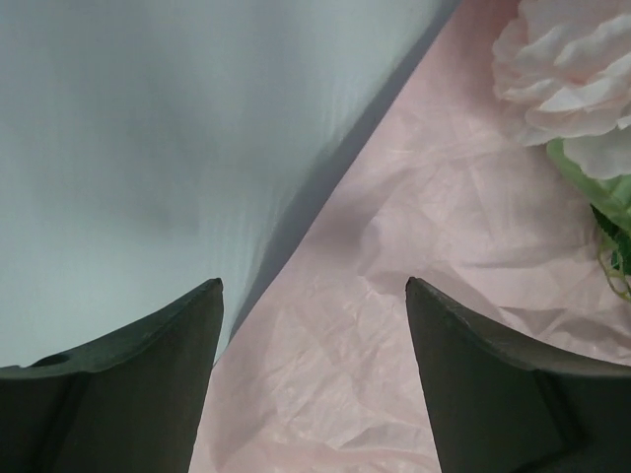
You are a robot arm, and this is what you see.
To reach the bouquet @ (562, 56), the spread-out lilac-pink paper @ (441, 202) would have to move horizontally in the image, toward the right.
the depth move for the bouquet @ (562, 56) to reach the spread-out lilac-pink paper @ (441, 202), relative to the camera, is farther
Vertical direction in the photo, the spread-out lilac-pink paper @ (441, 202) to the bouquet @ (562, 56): up.
